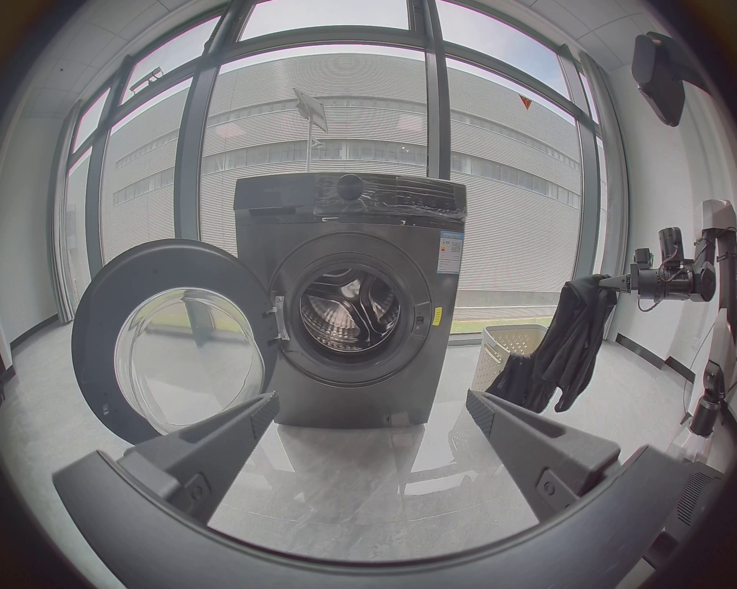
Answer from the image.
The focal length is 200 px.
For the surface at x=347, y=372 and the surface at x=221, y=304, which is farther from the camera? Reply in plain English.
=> From the camera's viewpoint, the farther of the surface at x=347, y=372 and the surface at x=221, y=304 is the surface at x=347, y=372.
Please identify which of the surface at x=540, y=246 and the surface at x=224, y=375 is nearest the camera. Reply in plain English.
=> Of the surface at x=224, y=375 and the surface at x=540, y=246, the one nearer the lens is the surface at x=224, y=375.
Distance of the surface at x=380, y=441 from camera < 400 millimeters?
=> No.
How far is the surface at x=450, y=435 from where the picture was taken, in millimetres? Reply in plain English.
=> The camera sees the surface at x=450, y=435 at a depth of 631 millimeters.
